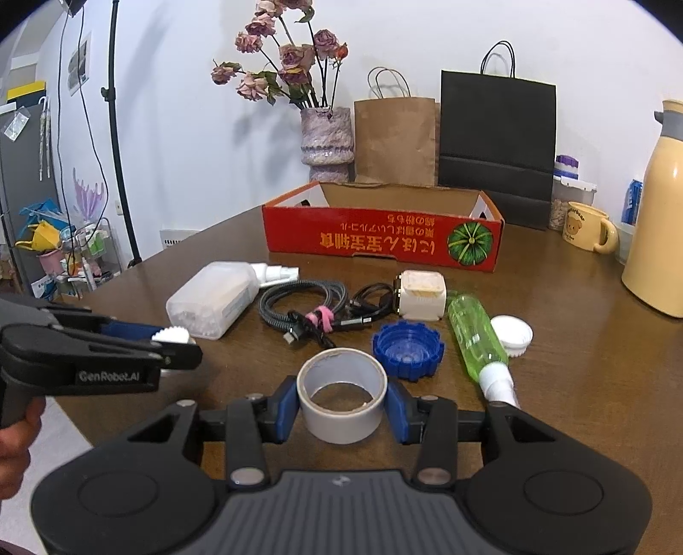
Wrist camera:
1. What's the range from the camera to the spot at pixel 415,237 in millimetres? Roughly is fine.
390 mm
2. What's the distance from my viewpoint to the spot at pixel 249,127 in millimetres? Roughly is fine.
862 mm
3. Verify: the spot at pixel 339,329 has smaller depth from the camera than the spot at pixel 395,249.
yep
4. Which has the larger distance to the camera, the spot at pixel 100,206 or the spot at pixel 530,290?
the spot at pixel 100,206
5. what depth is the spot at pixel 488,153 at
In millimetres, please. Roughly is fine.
555 mm
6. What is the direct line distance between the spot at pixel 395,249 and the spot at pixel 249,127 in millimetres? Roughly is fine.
767 mm
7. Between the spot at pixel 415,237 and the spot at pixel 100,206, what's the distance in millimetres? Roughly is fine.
1893 mm
